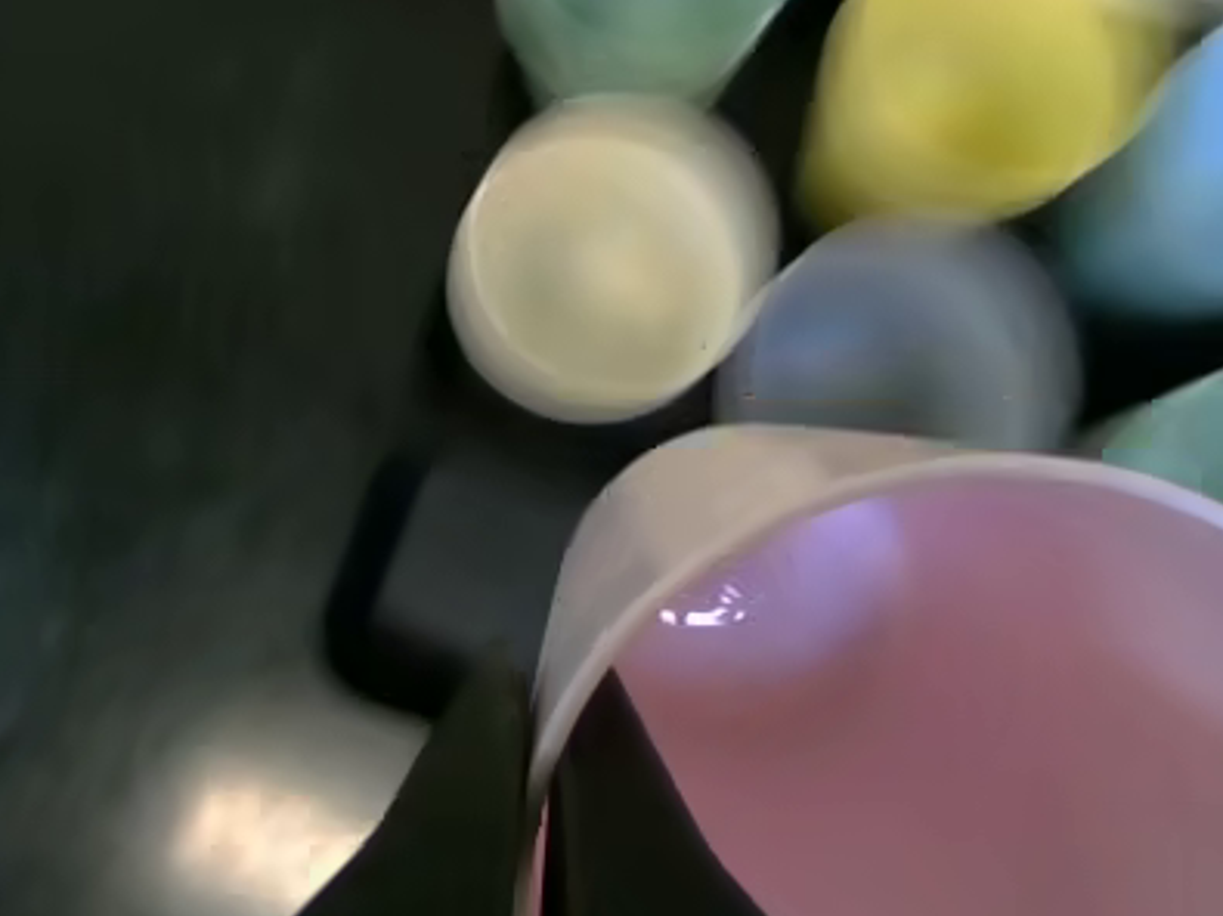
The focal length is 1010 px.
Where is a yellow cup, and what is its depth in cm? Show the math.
Position in the image: (992, 44)
Edges: (825, 61), (1159, 61)
Apparent size = 1159 - 825 = 334 px
Real size: about 8.5 cm
Distance = focal length * real size / apparent size = 1010 * 8.5 / 334 = 25.7 cm
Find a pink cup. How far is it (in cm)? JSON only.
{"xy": [1048, 731], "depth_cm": 12.2}
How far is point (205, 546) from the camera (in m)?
0.326
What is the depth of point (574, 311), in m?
0.243
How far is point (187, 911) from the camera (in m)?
0.311
